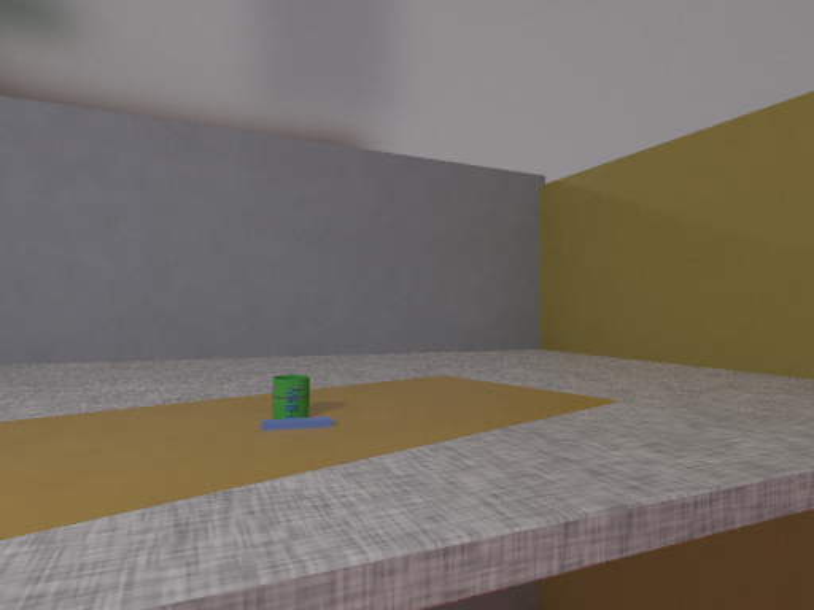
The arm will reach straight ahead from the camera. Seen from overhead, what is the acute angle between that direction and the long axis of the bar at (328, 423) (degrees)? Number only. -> 73
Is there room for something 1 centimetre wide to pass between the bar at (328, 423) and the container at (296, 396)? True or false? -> true
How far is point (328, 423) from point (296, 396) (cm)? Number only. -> 5
